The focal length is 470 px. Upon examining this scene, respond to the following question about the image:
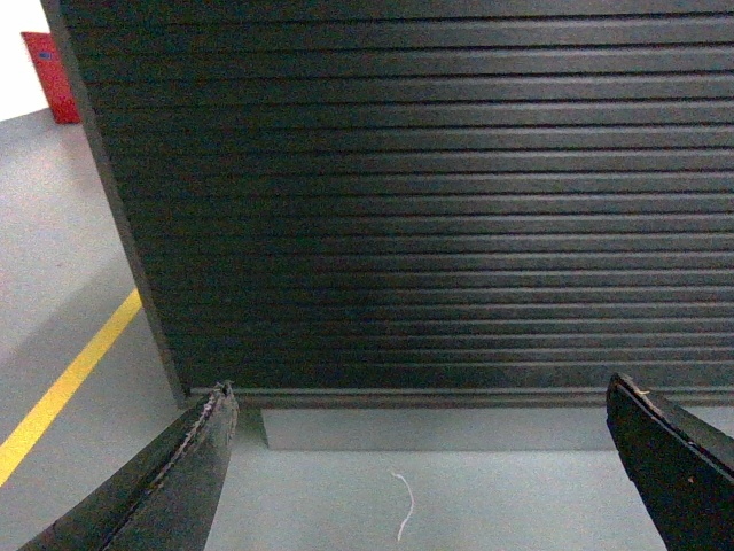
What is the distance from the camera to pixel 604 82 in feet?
1.345

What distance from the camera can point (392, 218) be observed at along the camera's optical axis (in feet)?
1.576

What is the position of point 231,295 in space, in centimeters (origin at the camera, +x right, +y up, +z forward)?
(-17.0, -1.2, 53.4)

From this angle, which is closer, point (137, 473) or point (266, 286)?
point (137, 473)

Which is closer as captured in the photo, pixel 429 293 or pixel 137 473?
pixel 137 473

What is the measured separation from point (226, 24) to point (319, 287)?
0.884 feet

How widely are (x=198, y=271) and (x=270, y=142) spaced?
17.5 cm

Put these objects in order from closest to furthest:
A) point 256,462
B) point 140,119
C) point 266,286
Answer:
1. point 140,119
2. point 266,286
3. point 256,462

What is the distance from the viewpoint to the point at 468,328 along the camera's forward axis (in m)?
0.551

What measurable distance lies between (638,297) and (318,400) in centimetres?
41.6

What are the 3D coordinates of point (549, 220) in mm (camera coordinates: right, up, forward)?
(180, 67, 480)

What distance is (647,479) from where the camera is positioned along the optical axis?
0.085 m

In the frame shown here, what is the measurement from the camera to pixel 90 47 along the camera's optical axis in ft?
1.332

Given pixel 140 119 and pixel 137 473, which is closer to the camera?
pixel 137 473

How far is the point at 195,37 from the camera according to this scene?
1.314ft

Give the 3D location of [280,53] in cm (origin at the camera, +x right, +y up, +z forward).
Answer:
(-8.6, 20.6, 40.6)

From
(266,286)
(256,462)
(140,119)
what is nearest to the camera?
(140,119)

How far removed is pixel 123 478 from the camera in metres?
0.072

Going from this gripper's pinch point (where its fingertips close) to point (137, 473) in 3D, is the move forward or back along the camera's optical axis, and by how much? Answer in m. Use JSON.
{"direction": "back", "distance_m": 0.028}

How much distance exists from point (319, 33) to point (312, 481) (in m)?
0.577

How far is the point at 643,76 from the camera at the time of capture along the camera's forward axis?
0.408 meters

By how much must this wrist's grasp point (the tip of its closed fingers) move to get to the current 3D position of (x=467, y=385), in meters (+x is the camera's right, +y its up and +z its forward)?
(0.109, -0.108, 0.503)

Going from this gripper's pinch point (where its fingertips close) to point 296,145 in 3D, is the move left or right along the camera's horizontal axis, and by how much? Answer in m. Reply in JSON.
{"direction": "left", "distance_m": 0.087}

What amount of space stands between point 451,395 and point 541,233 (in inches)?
9.81

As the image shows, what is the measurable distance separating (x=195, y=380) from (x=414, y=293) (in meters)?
0.317

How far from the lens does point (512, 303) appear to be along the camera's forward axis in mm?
532

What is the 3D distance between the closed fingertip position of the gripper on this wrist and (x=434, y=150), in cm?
38.2
